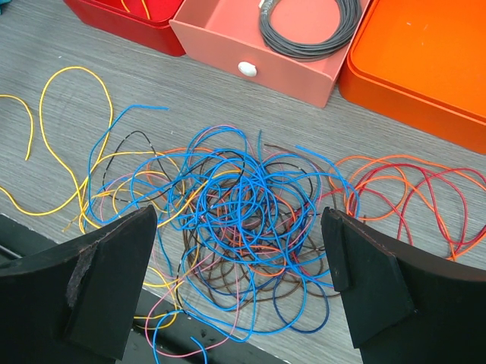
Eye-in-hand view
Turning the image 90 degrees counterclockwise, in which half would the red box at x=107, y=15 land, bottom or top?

Bottom

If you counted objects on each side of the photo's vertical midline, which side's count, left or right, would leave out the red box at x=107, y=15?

Right

